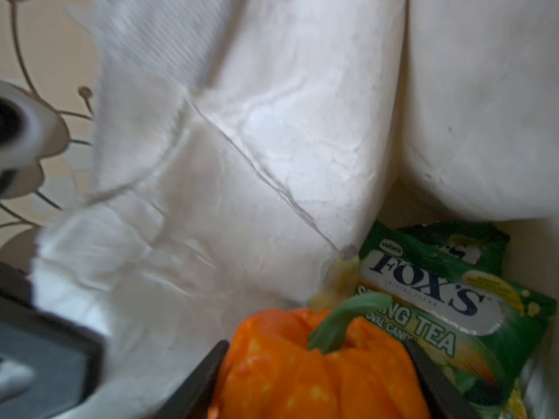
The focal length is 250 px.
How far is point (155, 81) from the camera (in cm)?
8.6
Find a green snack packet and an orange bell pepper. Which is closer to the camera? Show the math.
Green snack packet: pixel (476, 319), depth: about 13.9 cm
Orange bell pepper: pixel (344, 392), depth: about 6.4 cm
Compare the depths: 6.4 < 13.9
Answer: orange bell pepper
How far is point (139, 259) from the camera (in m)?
0.092
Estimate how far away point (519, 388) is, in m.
0.140
